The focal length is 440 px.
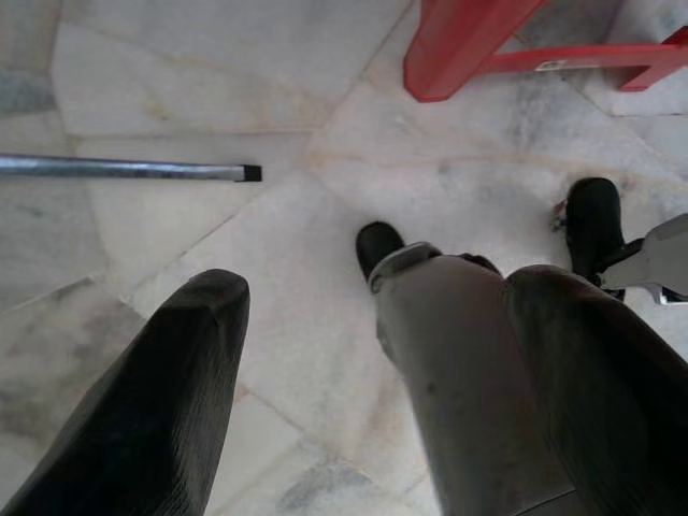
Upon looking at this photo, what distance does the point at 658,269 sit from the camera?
0.449 m

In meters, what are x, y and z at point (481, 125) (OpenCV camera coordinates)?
(0.180, -0.183, 0.598)

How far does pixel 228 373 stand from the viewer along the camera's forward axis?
0.269 feet

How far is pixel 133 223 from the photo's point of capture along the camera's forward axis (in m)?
0.600

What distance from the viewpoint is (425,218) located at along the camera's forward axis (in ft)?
2.012

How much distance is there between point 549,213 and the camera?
61.6cm

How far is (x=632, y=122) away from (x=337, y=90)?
0.412 m

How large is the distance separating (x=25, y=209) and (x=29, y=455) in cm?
37.1

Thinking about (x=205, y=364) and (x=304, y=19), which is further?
(x=304, y=19)

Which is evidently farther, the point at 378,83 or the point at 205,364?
the point at 378,83

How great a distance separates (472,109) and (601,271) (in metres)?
0.285

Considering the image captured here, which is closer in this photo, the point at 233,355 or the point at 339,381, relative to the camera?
the point at 233,355

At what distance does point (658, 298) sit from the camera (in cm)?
47.5

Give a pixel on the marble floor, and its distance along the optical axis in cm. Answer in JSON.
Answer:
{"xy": [215, 86], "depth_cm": 58.3}

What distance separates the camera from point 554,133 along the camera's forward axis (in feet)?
1.973

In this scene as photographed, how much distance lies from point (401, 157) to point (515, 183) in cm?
16.5

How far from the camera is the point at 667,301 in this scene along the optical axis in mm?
461

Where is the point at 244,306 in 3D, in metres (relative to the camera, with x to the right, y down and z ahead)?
(-0.024, 0.011, 0.096)
